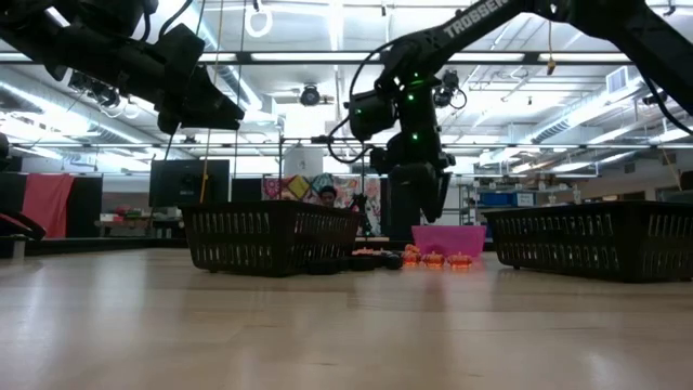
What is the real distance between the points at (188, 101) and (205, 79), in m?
0.043
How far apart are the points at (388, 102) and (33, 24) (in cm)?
44.1
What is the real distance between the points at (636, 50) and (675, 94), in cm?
7.0
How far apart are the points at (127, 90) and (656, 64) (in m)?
0.638
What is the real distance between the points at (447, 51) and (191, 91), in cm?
37.1
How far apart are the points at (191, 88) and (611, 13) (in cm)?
51.8
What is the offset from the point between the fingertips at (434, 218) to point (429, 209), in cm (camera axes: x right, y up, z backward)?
-1.4, 1.5, 2.5
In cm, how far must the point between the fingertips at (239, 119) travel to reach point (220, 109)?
4.3
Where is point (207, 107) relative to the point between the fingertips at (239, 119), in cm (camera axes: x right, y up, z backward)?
-2.5, 0.3, 5.4
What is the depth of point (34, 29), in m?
0.386
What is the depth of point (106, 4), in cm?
40.4
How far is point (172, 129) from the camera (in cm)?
50.8
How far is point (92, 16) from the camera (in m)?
0.413
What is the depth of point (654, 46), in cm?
41.7
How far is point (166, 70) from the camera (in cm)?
37.7
